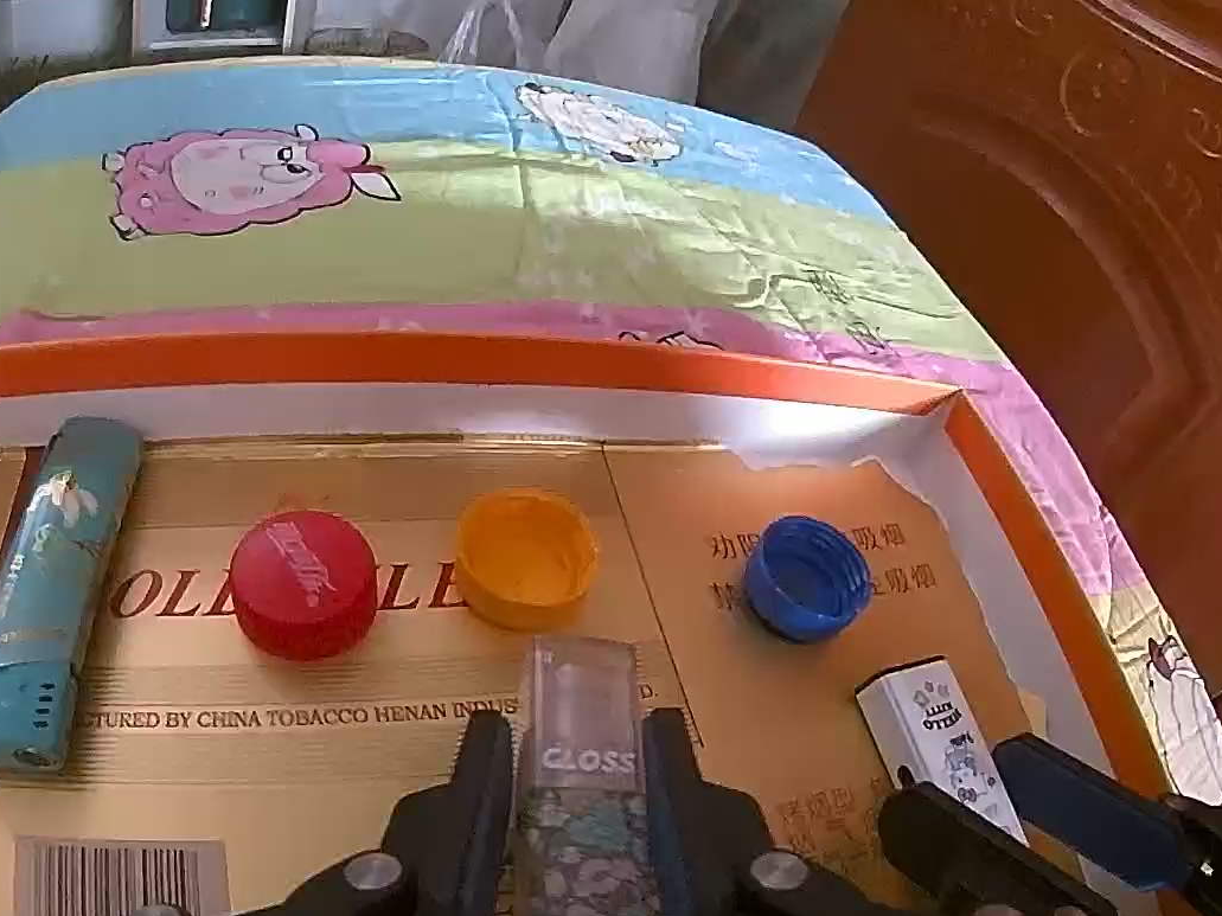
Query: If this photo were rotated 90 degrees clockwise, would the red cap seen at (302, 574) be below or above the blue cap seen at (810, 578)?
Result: Above.
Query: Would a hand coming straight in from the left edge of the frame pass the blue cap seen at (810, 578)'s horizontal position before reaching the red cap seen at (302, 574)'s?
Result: No.
